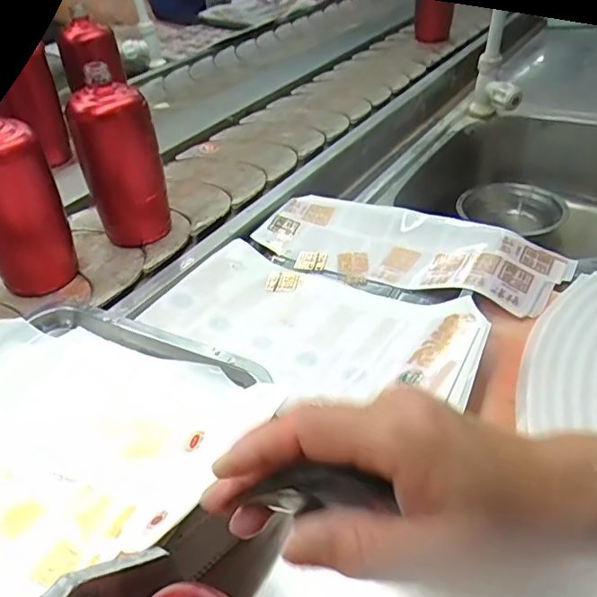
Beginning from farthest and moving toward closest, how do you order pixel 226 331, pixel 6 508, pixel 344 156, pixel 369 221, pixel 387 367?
pixel 344 156 → pixel 369 221 → pixel 226 331 → pixel 387 367 → pixel 6 508

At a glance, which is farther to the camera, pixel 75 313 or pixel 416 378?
pixel 75 313

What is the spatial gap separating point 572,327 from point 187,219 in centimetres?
44.8

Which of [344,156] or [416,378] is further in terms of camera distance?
[344,156]

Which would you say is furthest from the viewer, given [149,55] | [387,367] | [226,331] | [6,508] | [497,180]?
[149,55]

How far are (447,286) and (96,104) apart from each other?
1.317 feet

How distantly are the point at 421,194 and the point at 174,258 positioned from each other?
1.669ft

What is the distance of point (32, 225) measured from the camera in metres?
0.554

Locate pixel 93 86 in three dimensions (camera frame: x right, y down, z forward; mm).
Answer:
(-211, -218, 574)

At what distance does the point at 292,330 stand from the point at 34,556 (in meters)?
0.286

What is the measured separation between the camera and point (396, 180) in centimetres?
80.3

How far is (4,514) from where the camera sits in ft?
1.141

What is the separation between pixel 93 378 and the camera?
1.450 ft

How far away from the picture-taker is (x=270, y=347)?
0.520 meters

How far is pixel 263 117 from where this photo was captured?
1.011 meters

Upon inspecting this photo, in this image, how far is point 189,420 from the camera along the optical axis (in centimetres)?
39.3

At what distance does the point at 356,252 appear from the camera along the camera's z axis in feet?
2.117

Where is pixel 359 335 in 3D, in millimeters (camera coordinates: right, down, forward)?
(57, 35, 520)

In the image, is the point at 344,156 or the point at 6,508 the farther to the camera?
the point at 344,156

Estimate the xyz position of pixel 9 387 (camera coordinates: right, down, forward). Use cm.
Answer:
(-22.9, 7.1, 44.2)

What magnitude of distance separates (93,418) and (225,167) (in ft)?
1.677

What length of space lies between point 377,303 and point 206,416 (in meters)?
0.234

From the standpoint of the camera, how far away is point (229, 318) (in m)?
0.550
